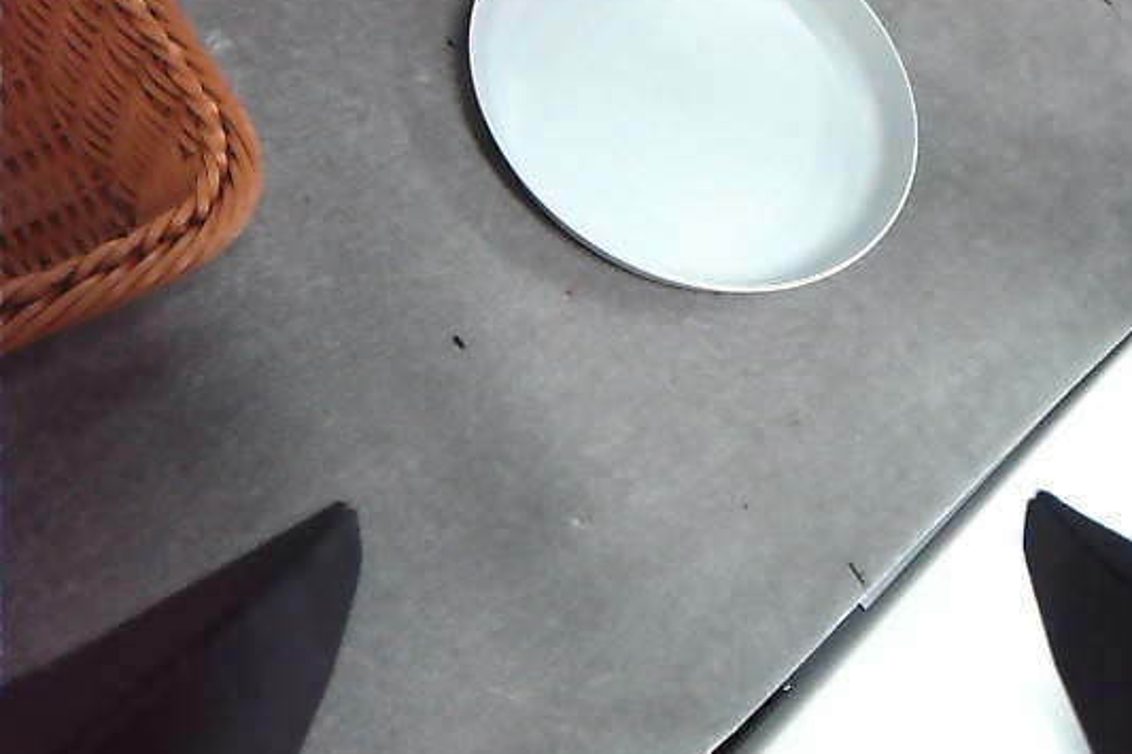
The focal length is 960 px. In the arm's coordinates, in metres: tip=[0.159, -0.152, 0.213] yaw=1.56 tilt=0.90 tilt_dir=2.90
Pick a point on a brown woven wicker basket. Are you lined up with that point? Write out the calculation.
Brown woven wicker basket: at (130, 151)
Where the gripper would land if lowered vertically: (517, 704)
Offset right in the picture ≈ -0.130 m
Offset up in the picture ≈ 0.142 m
Picture right, in the arm's axes = (cos(yaw), sin(yaw)) = (cos(1.56), sin(1.56)) = (0.011, 1.000)
Picture up, in the arm's axes = (-sin(yaw), cos(yaw)) = (-1.000, 0.011)
Move = offset right × picture right + offset up × picture up = -0.130 × (0.011, 1.000) + 0.142 × (-1.000, 0.011) = (-0.143, -0.128) m
Goal = tip + move = (0.159, -0.152) + (-0.143, -0.128) = (0.016, -0.280) m
Distance to move = √((-0.143)² + (-0.128)²) = 0.192 m
Lined up (within 0.02 m)? 0.192 ≥ 0.02, so no
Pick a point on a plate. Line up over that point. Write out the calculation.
Plate: at (691, 88)
Where the gripper would land if lowered vertically: (517, 704)
Offset right in the picture ≈ 0.049 m
Offset up in the picture ≈ 0.234 m
Picture right, in the arm's axes = (cos(yaw), sin(yaw)) = (cos(1.56), sin(1.56)) = (0.011, 1.000)
Picture up, in the arm's axes = (-sin(yaw), cos(yaw)) = (-1.000, 0.011)
Move = offset right × picture right + offset up × picture up = 0.049 × (0.011, 1.000) + 0.234 × (-1.000, 0.011) = (-0.233, 0.052) m
Goal = tip + move = (0.159, -0.152) + (-0.233, 0.052) = (-0.074, -0.100) m
Distance to move = √((-0.233)² + 0.052²) = 0.239 m
Already lined up (within 0.02 m)? 0.239 ≥ 0.02, so no
